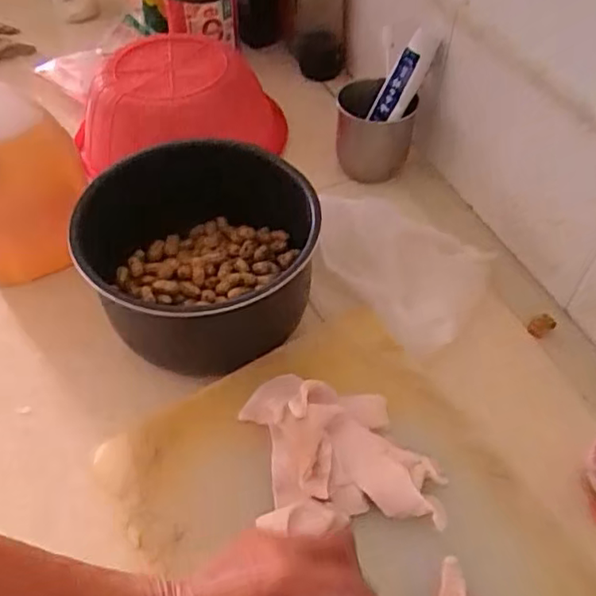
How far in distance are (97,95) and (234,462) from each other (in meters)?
0.541

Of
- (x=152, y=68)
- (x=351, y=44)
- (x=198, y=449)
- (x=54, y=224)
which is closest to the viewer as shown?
(x=198, y=449)

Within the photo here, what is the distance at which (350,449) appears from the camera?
0.505 m

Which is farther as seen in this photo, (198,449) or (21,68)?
(21,68)

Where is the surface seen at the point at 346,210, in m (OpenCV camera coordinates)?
(0.057, -0.101, 0.695)

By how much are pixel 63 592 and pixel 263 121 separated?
0.661m

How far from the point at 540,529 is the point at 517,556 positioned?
3.5cm

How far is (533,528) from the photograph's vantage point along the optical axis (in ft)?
1.643

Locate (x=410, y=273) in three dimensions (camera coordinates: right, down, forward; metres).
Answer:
(0.125, -0.027, 0.668)

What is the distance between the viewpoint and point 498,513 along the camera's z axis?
505mm

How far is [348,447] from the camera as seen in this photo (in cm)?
50.4

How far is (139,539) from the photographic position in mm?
487

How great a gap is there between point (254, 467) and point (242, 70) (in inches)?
20.59

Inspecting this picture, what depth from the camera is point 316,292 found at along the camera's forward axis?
0.654 meters

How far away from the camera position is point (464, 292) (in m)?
0.668

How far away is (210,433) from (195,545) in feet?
0.316

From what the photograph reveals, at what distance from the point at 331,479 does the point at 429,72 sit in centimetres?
53.8

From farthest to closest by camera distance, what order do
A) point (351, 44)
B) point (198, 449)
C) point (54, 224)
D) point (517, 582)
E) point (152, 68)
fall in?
point (351, 44), point (152, 68), point (54, 224), point (198, 449), point (517, 582)

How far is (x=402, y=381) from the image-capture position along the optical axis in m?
0.578

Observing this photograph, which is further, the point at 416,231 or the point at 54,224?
the point at 416,231

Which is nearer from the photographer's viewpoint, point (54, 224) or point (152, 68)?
point (54, 224)

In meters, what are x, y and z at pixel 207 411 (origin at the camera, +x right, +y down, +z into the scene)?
(-0.085, 0.105, 0.559)

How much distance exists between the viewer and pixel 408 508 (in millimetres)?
486
